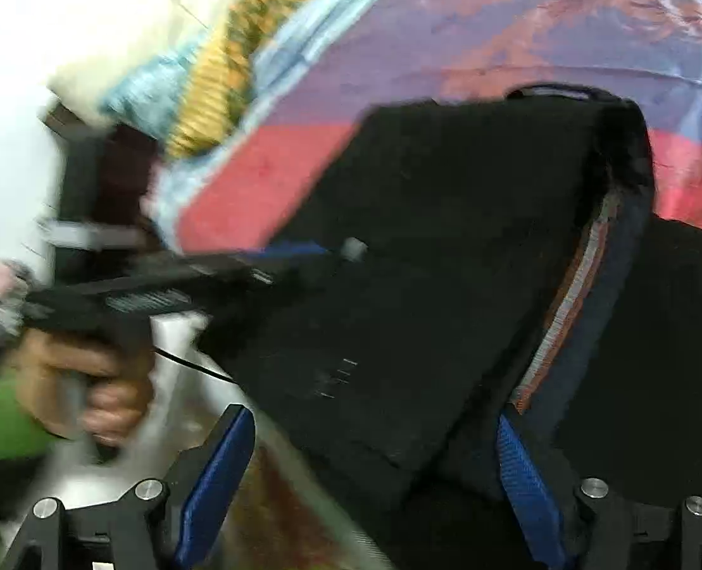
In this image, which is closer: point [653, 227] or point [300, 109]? point [653, 227]
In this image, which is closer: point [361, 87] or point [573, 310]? point [573, 310]
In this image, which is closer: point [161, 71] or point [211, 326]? point [211, 326]
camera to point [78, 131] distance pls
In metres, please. 0.143 meters
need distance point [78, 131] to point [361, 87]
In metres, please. 0.356 meters
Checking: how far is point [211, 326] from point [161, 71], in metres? 0.916 meters
